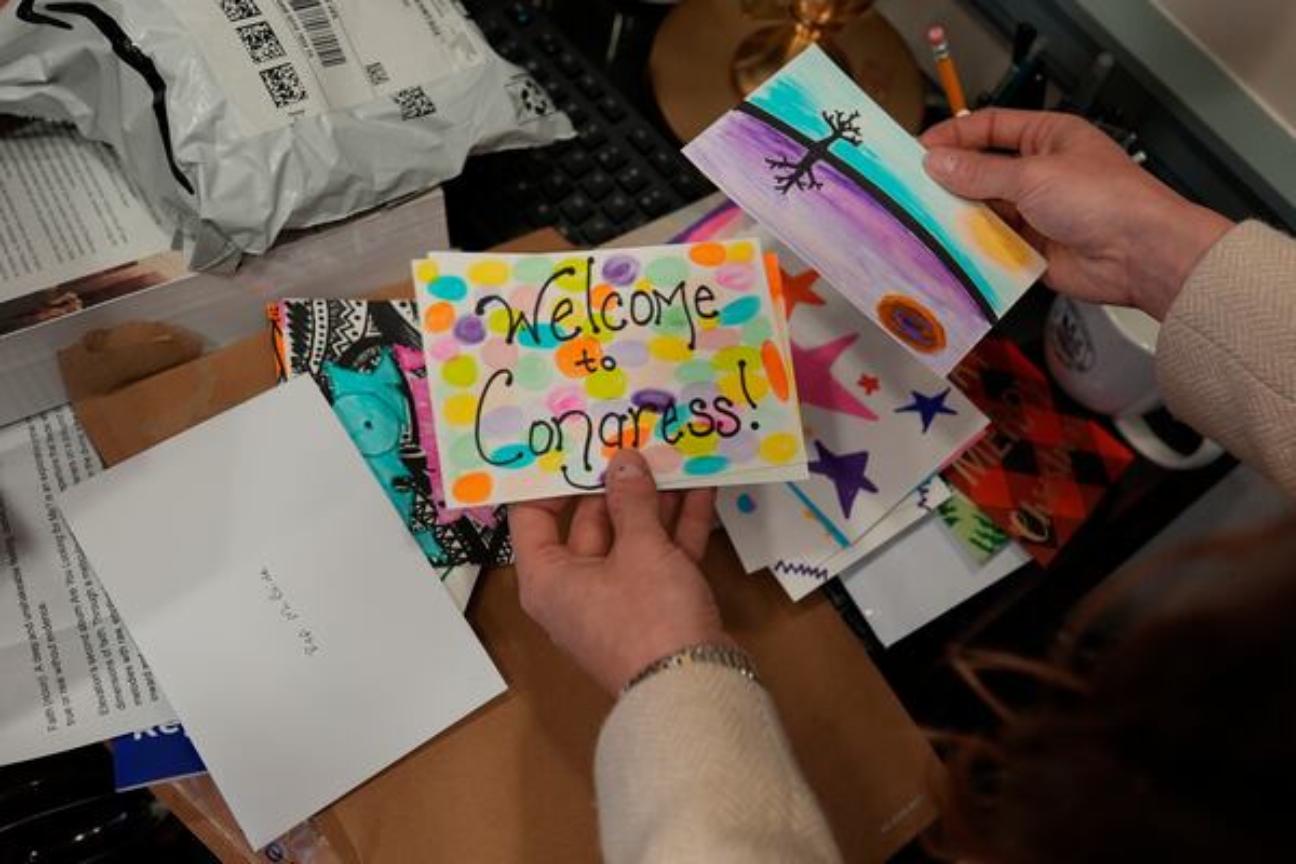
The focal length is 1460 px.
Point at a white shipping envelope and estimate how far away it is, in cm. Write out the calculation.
Pixel: (281, 603)
Opposite edges: (173, 439), (381, 767)
Apparent span = √((381 − 173)² + (767 − 439)²) = 388 px
Physical span ≈ 16.6 cm
Depth = focal length × physical span / apparent span = 1460 × 16.6 / 388 = 62.5 cm
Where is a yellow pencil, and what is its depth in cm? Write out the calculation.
Pixel: (947, 70)
Opposite edges: (934, 24), (962, 115)
Apparent span = √((962 − 934)² + (115 − 24)²) = 95 px
Physical span ≈ 4.6 cm
Depth = focal length × physical span / apparent span = 1460 × 4.6 / 95 = 70.7 cm
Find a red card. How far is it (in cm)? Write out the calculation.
Pixel: (1031, 452)
Opposite edges: (981, 342), (1070, 538)
Apparent span = √((1070 − 981)² + (538 − 342)²) = 215 px
Physical span ≈ 10.7 cm
Depth = focal length × physical span / apparent span = 1460 × 10.7 / 215 = 72.7 cm
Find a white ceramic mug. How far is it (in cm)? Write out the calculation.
Pixel: (1115, 372)
Opposite edges: (1057, 299), (1189, 467)
Apparent span = √((1189 − 1057)² + (467 − 299)²) = 214 px
Physical span ≈ 10.6 cm
Depth = focal length × physical span / apparent span = 1460 × 10.6 / 214 = 72.3 cm
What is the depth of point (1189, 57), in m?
0.715
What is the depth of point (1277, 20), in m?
0.682
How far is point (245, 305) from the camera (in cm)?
68.3
